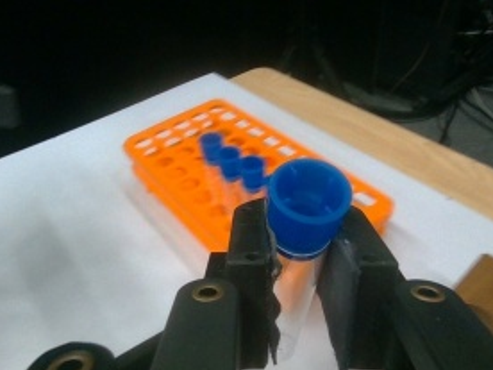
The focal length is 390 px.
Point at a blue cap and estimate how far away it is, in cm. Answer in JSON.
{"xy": [300, 243], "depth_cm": 8.2}
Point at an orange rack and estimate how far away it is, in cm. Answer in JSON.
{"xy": [161, 149], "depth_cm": 37.5}
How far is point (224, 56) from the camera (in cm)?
137.3
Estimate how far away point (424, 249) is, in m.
0.321
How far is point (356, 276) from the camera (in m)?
0.075
